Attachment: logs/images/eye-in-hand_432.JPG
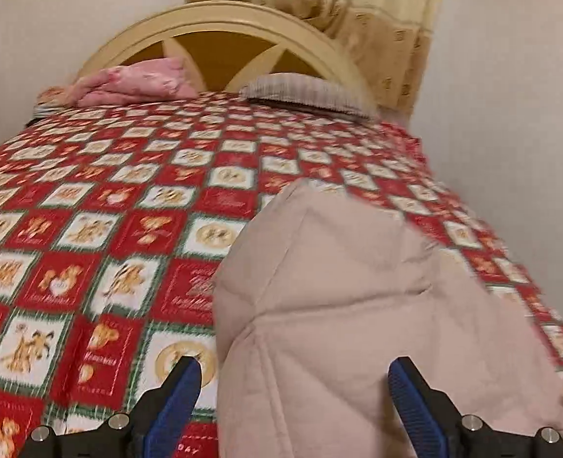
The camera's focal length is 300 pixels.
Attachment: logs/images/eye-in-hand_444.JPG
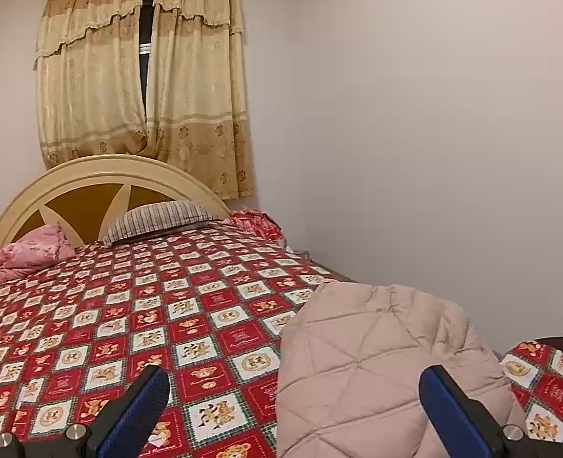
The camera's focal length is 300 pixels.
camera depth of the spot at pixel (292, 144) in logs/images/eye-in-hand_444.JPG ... 225.4 cm
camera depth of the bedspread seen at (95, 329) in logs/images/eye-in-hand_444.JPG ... 58.2 cm
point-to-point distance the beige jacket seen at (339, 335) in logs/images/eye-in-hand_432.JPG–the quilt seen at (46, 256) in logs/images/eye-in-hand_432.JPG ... 35.4 cm
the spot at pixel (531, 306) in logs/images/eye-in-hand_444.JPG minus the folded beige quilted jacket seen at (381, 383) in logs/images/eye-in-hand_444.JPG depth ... 66.0 cm
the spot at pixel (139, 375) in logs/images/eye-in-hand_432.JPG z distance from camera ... 19.8 cm
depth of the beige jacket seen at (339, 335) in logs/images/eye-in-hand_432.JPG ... 12.3 cm
